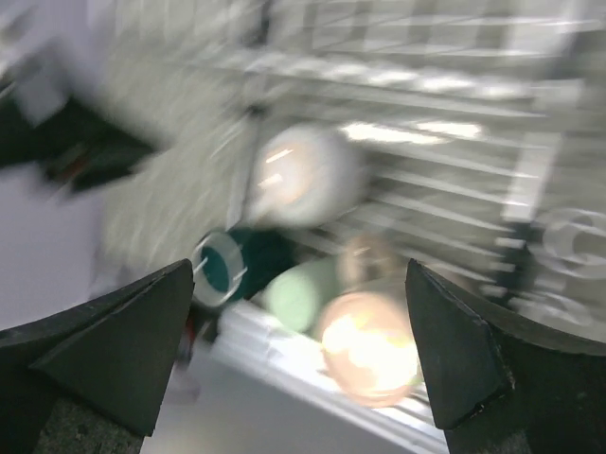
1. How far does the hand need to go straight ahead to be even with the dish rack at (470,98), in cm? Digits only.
24.4
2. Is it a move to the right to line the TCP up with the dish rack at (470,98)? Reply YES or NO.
YES
